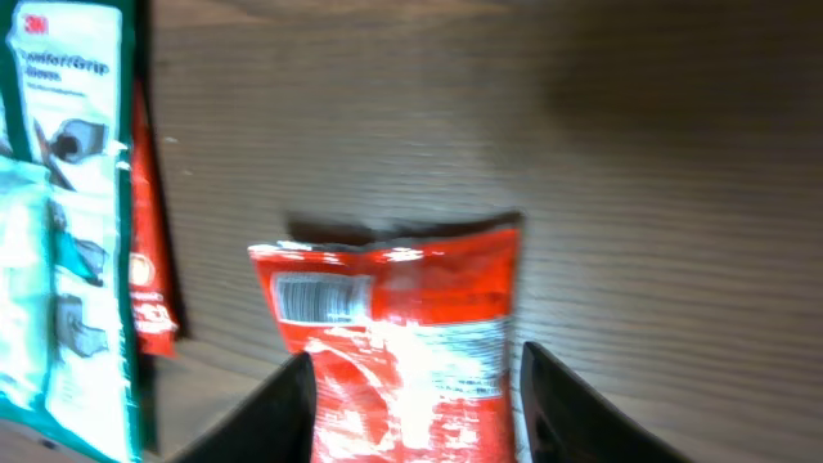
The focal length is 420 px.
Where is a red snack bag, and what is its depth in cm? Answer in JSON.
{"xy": [395, 310], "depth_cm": 15.6}
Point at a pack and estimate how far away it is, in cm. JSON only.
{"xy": [67, 52], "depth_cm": 19.1}
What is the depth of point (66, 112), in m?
0.195
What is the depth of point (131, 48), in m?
0.190
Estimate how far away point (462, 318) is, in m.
0.152
